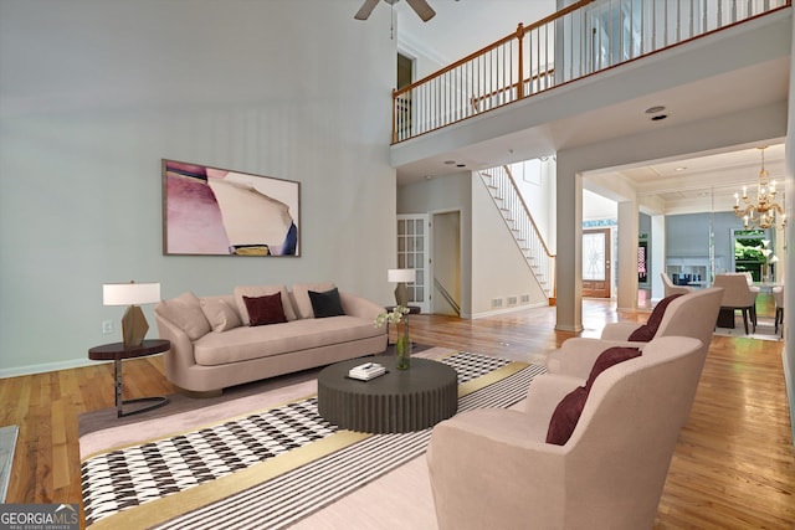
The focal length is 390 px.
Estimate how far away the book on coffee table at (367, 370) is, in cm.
278.5
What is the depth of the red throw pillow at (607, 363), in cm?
152.2
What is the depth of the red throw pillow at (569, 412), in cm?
117.9
